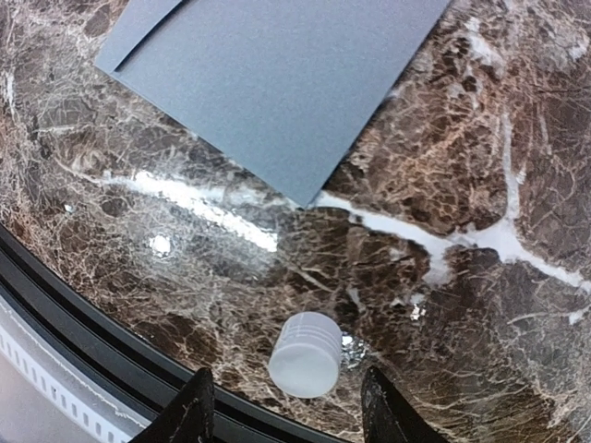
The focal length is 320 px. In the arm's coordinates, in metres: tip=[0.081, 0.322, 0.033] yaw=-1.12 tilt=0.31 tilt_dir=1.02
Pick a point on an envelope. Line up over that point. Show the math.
Envelope: at (278, 82)
Where the gripper would land: (288, 380)
Error right in the image ≈ -0.006 m
Error up in the image ≈ 0.095 m
Image right, in the arm's axes = (cos(yaw), sin(yaw)) = (cos(-1.12), sin(-1.12)) = (0.436, -0.900)
Image up, in the arm's axes = (-sin(yaw), cos(yaw)) = (0.900, 0.436)
Move = error right × image right + error up × image up = -0.006 × (0.436, -0.900) + 0.095 × (0.900, 0.436) = (0.083, 0.047) m
New position = tip + move = (0.081, 0.322) + (0.083, 0.047) = (0.164, 0.369) m
Distance to move = √(0.083² + 0.047²) = 0.095 m
Already lined up (within 0.02 m)? 0.095 ≥ 0.02, so no
